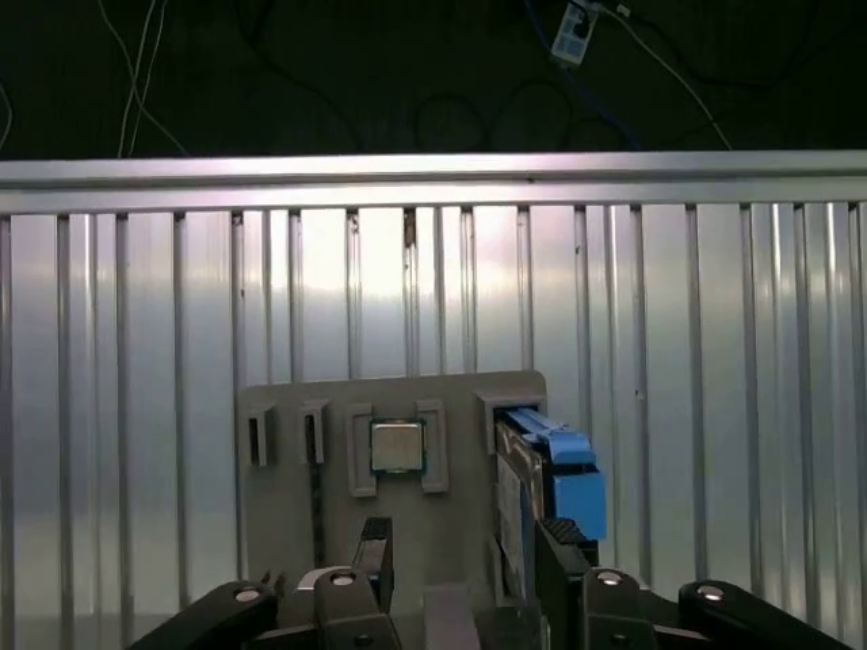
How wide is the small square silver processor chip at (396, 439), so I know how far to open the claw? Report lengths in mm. 33 mm.
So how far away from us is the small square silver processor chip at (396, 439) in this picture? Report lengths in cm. 34.9 cm.
